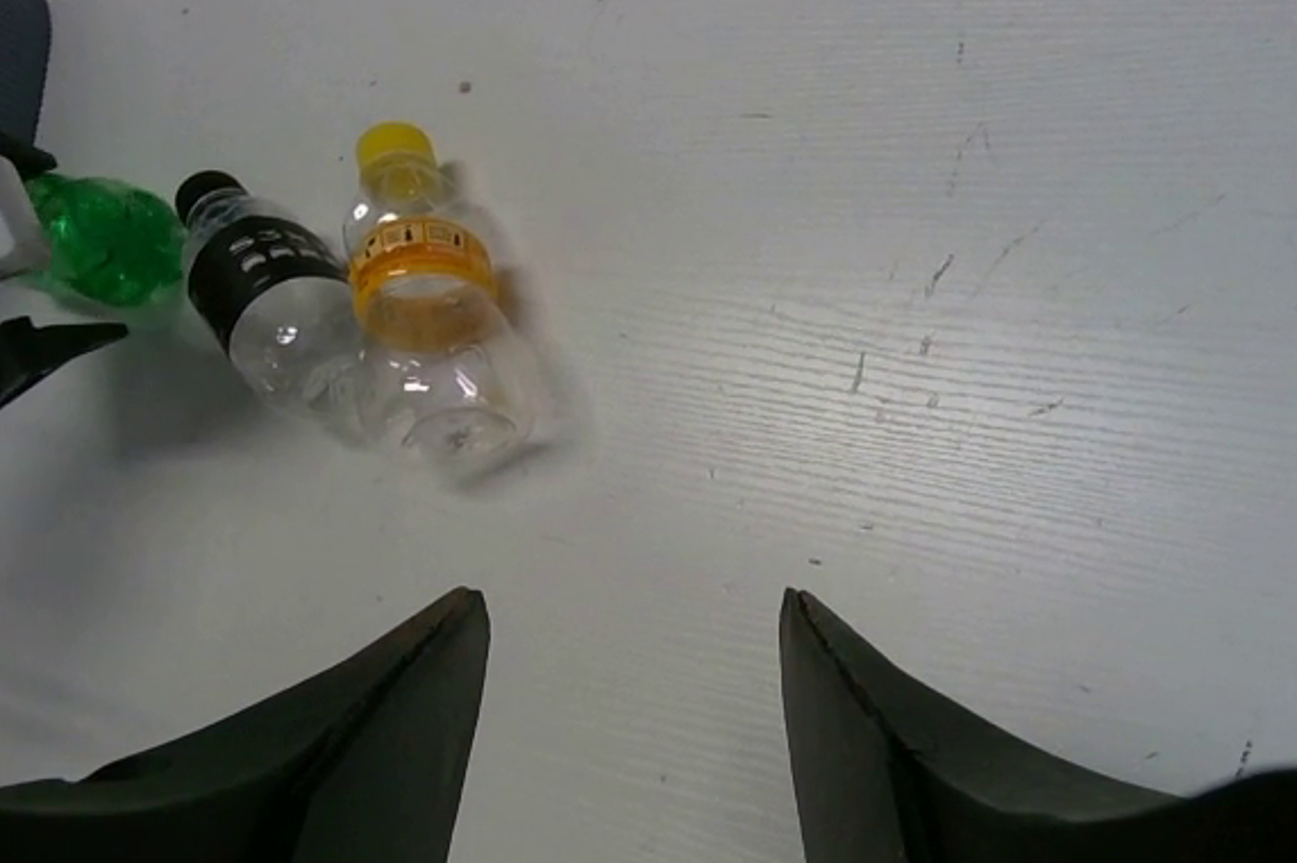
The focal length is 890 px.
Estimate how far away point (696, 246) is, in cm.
34.5
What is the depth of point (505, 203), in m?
0.384
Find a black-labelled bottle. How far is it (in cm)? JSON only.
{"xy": [269, 287], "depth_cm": 35.4}
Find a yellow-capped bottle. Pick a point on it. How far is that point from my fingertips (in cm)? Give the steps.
Where the fingertips would meet: pixel (632, 610), depth ≈ 14.9 cm
Yellow-capped bottle: pixel (446, 382), depth ≈ 35.5 cm
Ahead = object depth − fingertip depth = 35.5 − 14.9 = 20.6 cm
Right of the fingertips ≈ -8.3 cm
Down from the fingertips ≈ -6.8 cm
Total distance = √(ahead² + right² + down²) = √(20.6² + (-8.3)² + (-6.8)²) = 23.2 cm
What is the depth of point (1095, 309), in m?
0.286
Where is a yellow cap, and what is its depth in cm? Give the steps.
Pixel: (385, 139)
Opposite edges: (356, 147), (429, 142)
Span in the image = √((429 − 356)² + (147 − 142)²) = 73 px
Real span ≈ 3.0 cm
Distance = focal length × real span ÷ span in the image = 890 × 3.0 ÷ 73 = 36.6 cm
